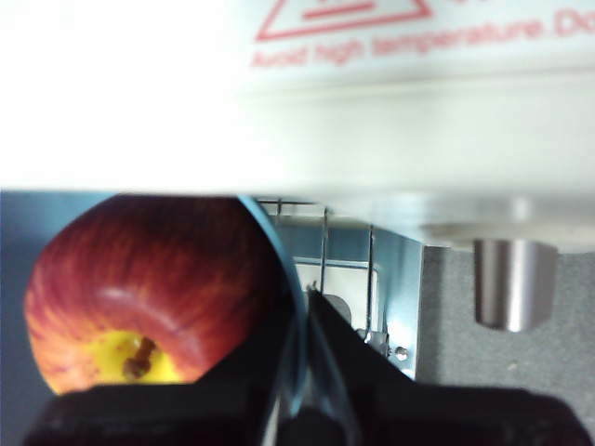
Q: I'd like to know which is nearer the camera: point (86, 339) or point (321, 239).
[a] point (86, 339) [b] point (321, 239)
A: [a] point (86, 339)
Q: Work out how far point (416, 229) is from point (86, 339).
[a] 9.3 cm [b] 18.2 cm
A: [a] 9.3 cm
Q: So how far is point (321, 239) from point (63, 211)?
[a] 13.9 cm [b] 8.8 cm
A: [a] 13.9 cm
